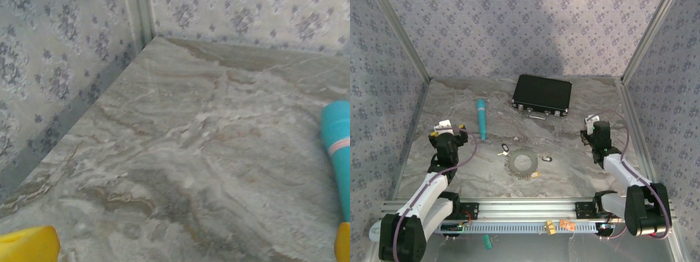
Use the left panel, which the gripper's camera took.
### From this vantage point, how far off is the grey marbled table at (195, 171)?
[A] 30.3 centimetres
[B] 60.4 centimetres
A

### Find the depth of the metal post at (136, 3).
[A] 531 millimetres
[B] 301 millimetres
A

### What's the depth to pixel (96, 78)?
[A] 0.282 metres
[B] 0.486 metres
B

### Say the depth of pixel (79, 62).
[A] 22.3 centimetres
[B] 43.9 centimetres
B

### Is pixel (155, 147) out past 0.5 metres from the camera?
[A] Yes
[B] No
B

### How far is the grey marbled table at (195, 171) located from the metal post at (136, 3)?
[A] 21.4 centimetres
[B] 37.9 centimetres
B

